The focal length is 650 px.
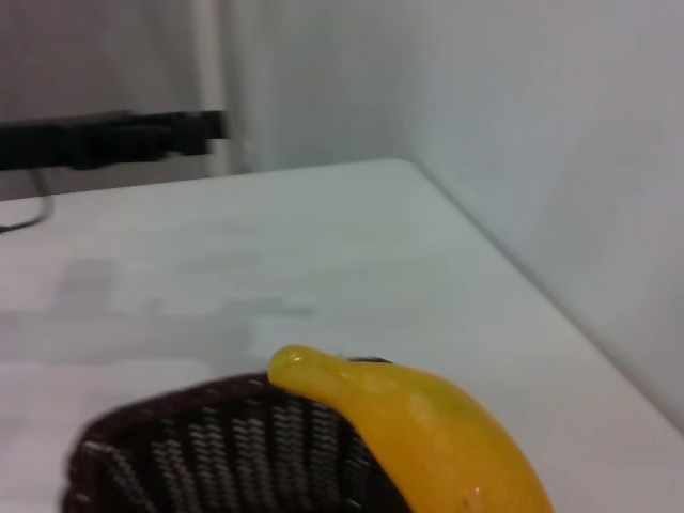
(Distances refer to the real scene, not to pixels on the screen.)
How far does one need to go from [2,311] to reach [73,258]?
89 millimetres

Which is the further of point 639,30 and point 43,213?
point 43,213

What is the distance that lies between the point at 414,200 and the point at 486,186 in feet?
0.315

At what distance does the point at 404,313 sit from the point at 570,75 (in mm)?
260

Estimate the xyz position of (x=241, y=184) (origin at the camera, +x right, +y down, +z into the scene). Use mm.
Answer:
(-131, -89, 785)

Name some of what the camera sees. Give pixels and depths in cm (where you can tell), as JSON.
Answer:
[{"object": "black bar", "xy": [108, 140]}, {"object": "banana", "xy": [428, 429]}, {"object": "pale wall", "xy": [534, 128], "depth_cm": 63.7}]

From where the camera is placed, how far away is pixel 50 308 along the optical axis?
0.575 meters

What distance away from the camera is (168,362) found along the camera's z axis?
534mm

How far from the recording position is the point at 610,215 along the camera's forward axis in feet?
1.828

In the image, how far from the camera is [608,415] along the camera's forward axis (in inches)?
21.16

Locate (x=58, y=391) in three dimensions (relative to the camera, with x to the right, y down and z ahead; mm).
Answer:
(-222, 102, 499)

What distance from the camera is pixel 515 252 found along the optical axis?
28.13 inches

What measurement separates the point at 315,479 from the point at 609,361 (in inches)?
12.46

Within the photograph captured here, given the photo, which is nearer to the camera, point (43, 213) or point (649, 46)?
point (649, 46)

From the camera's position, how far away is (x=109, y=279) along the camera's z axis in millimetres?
614

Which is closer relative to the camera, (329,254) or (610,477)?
(610,477)

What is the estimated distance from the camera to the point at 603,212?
565 mm

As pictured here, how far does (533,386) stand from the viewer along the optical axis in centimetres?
55.6
